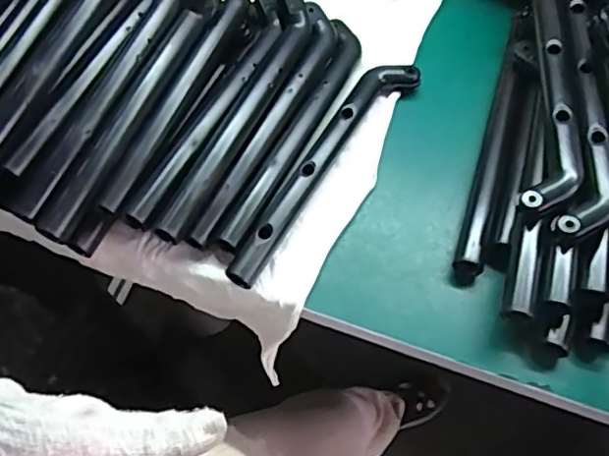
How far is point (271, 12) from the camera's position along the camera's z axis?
51.9 centimetres

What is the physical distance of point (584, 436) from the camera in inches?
36.44

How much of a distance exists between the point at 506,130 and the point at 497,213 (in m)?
0.079

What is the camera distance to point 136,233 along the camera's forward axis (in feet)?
1.525

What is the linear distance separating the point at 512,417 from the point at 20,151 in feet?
2.936

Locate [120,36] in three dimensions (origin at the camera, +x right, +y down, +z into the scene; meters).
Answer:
(-0.147, -0.153, 0.479)

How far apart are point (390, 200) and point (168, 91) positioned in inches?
7.74

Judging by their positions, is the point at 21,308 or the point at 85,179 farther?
the point at 21,308

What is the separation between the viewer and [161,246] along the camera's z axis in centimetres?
46.1

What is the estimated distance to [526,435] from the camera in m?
0.984

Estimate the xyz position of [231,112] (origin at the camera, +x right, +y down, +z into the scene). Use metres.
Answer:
(-0.058, -0.091, 0.474)

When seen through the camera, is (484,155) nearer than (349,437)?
Yes

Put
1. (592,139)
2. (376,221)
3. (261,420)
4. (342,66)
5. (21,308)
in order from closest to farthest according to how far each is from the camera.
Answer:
(592,139), (376,221), (342,66), (261,420), (21,308)

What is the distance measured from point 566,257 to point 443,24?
0.880ft

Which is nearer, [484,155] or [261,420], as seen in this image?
[484,155]

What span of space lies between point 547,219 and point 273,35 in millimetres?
269

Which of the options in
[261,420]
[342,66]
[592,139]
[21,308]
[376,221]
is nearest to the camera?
[592,139]

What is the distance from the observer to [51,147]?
1.430ft

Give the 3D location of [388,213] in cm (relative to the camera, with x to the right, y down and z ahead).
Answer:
(6.7, -1.1, 47.6)

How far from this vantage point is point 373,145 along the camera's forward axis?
0.511m

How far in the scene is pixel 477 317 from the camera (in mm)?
441

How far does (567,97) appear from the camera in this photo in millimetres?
441

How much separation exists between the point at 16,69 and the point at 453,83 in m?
0.363
